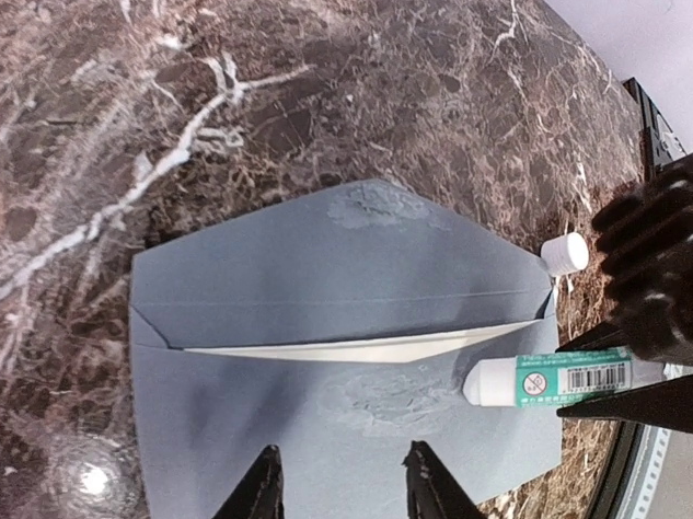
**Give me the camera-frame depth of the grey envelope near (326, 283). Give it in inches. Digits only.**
6.1

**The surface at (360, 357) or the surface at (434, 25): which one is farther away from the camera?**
surface at (434, 25)

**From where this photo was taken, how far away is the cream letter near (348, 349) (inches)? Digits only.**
6.0

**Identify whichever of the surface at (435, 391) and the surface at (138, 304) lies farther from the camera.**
surface at (435, 391)

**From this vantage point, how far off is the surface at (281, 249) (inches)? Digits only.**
6.0

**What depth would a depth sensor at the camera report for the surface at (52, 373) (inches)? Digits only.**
4.2

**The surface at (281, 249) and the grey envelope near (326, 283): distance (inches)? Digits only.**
0.9

